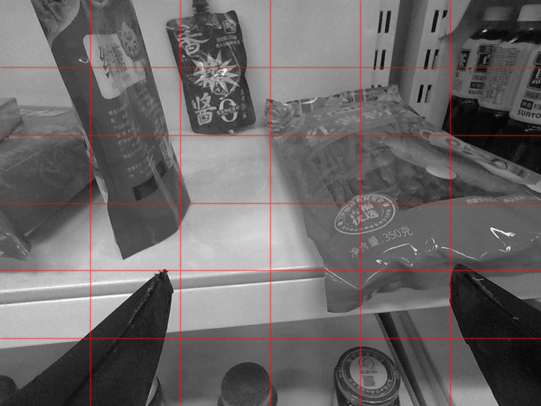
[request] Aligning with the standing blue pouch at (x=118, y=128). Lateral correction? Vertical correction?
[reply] left: 10 centimeters, up: 1 centimeter
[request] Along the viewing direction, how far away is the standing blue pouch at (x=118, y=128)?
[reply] 21 centimeters
